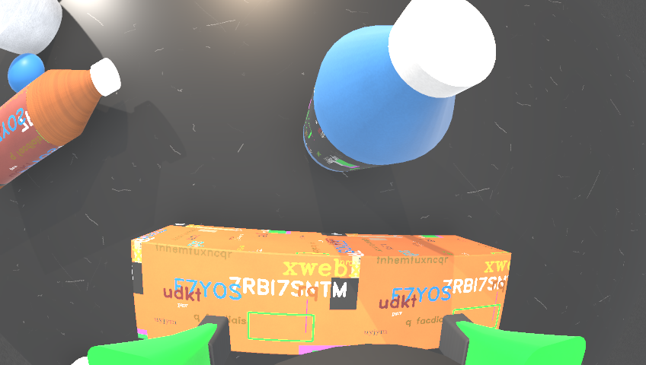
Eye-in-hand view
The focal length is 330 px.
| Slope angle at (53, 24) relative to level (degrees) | 81 |
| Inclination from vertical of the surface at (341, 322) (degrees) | 90 |
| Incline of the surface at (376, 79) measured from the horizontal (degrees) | 64 |
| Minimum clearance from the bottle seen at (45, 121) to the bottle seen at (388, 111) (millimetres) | 160 |
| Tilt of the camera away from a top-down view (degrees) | 6 |
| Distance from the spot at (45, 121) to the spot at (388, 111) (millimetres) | 257 |
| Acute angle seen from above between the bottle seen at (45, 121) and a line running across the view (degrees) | 22 |
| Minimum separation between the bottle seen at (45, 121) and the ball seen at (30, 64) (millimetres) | 11 |
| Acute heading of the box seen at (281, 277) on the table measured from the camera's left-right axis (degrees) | 3 |
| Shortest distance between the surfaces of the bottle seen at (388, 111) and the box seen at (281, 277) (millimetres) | 52 |
